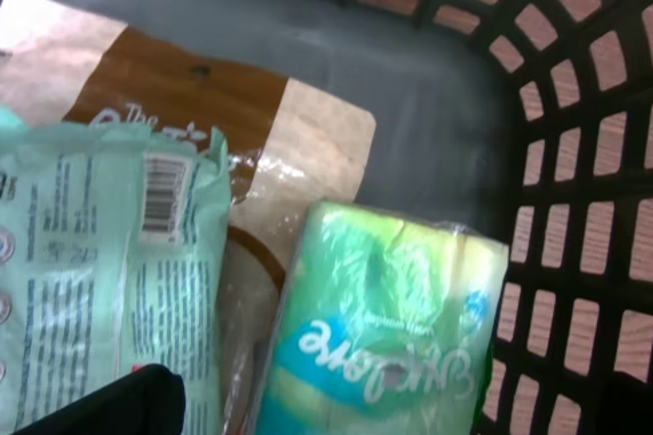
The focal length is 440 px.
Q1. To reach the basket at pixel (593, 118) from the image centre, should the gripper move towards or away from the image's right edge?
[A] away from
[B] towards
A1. B

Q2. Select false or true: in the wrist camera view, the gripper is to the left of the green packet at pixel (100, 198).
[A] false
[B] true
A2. A

